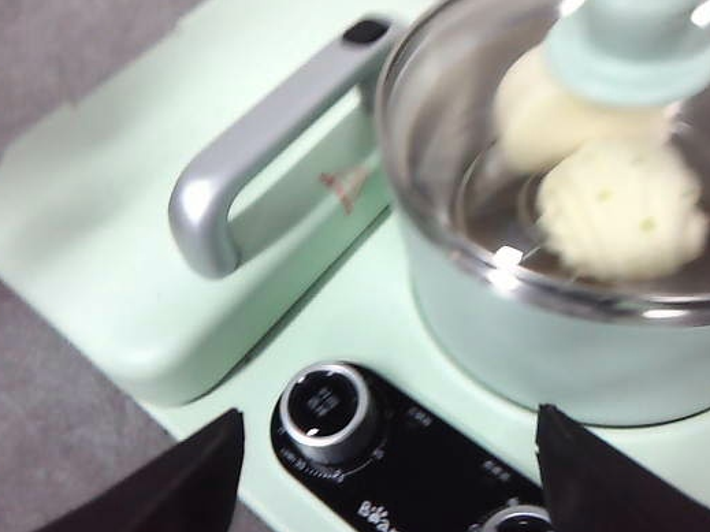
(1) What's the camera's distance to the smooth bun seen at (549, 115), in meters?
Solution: Around 0.227 m.
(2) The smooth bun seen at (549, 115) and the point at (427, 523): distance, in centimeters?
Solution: Around 15.3 cm.
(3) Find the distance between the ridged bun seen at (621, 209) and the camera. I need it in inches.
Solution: Around 7.7 in.
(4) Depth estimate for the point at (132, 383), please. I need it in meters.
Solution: Around 0.244 m.
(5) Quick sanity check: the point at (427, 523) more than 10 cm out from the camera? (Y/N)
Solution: Y.
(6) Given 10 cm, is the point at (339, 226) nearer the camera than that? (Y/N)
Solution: N.
